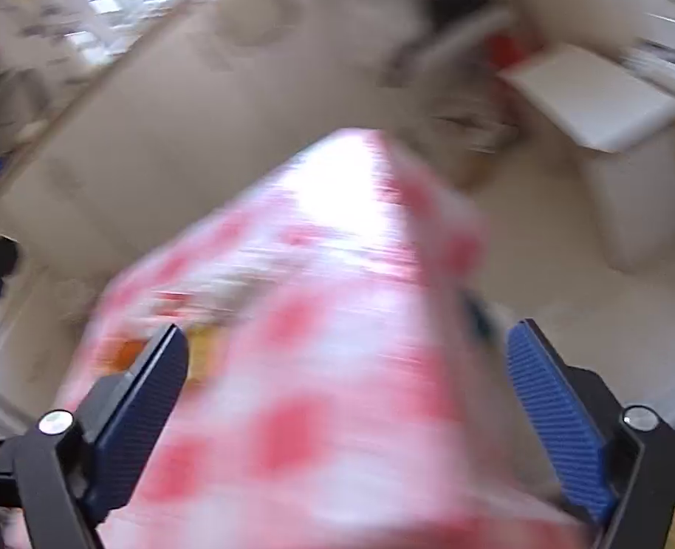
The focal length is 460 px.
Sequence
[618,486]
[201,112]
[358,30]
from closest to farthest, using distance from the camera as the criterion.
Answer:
[618,486], [358,30], [201,112]

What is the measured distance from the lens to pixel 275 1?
0.95 m

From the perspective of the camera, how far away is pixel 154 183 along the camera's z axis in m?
1.38

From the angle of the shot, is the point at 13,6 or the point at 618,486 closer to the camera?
the point at 618,486

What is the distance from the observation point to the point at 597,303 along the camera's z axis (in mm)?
643

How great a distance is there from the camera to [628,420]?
7.0 cm

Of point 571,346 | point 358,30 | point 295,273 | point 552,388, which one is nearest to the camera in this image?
point 552,388

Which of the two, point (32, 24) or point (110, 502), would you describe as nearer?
point (110, 502)

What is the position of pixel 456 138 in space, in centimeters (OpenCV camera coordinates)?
(29.7, -33.2, 106.5)

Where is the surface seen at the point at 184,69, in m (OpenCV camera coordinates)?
(-0.445, -0.573, 1.151)

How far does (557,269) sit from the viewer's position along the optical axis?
736 millimetres

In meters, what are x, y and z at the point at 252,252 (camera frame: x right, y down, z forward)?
(-0.088, -0.022, 0.470)

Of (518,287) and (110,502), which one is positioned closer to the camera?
(110,502)

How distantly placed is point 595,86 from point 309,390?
63.6 centimetres

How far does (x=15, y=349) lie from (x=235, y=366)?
4.536 feet

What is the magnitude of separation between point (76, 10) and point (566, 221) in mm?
1912

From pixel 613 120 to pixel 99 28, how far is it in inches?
72.53

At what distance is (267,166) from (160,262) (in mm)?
779

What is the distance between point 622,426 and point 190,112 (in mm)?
1358

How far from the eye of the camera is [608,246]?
0.69 m

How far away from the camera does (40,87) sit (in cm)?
157.4

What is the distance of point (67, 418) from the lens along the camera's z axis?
0.07 meters

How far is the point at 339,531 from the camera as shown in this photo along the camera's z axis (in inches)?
7.96
